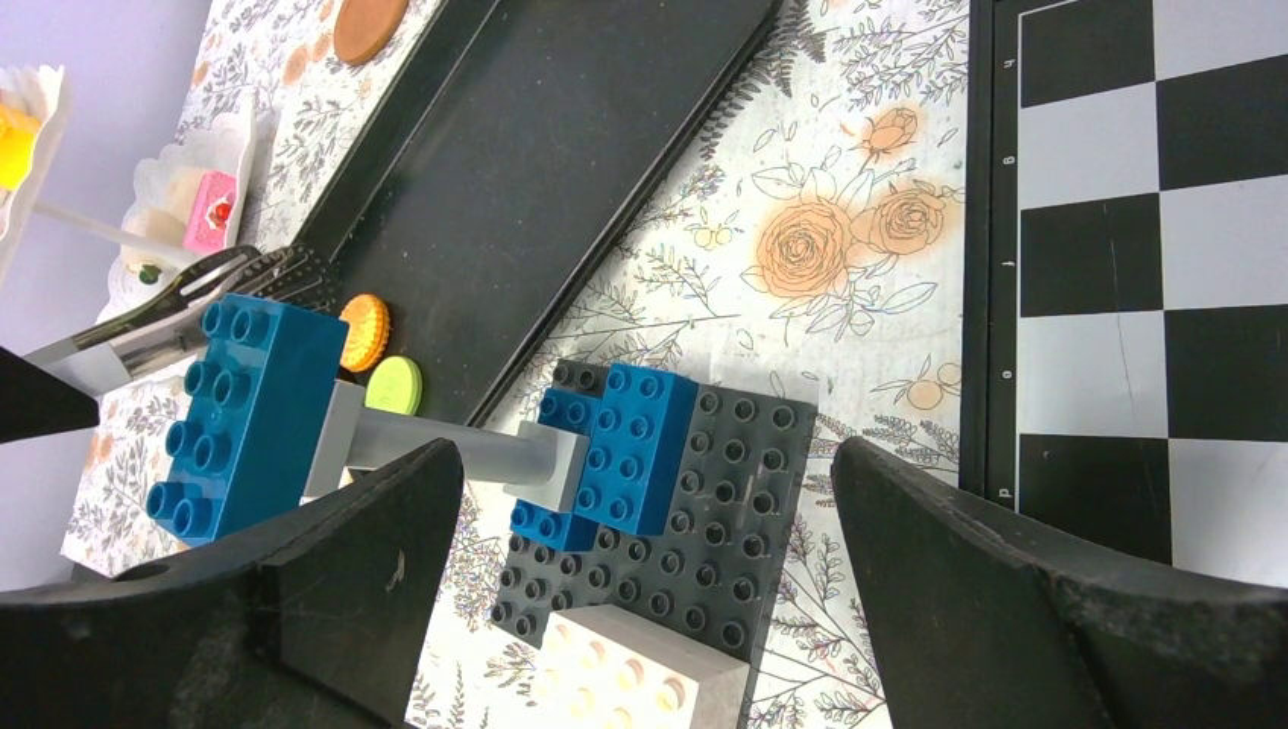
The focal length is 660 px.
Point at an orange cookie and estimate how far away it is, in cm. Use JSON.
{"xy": [363, 312], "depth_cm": 40.8}
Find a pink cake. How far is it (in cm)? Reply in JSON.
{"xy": [216, 193], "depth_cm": 54.4}
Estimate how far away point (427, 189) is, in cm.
42.1
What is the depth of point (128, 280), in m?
0.628
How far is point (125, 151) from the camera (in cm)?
71.7
